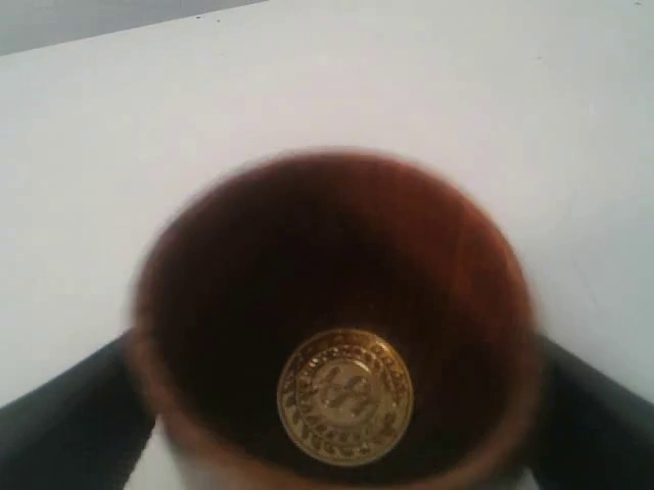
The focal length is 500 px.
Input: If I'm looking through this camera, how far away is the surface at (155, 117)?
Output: 26.2 cm.
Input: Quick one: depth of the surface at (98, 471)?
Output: 7.2 cm.
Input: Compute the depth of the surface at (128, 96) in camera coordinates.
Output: 27.5 cm.
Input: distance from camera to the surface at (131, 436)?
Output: 8.3 cm.
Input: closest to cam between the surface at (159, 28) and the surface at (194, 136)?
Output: The surface at (194, 136).
